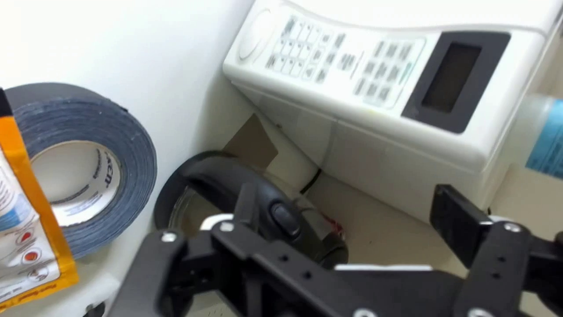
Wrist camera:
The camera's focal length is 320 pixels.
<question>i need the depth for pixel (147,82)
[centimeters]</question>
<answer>Its depth is about 34.5 centimeters.</answer>
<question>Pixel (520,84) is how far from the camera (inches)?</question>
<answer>I'd say 9.4 inches.</answer>
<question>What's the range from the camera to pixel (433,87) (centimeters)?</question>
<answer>Maybe 26.0 centimeters.</answer>
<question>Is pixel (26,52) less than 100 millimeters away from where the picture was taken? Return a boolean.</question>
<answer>False</answer>
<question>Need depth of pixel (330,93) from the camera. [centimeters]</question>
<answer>30.4 centimeters, roughly.</answer>
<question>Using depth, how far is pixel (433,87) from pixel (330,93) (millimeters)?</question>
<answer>Straight line: 88 millimeters.</answer>
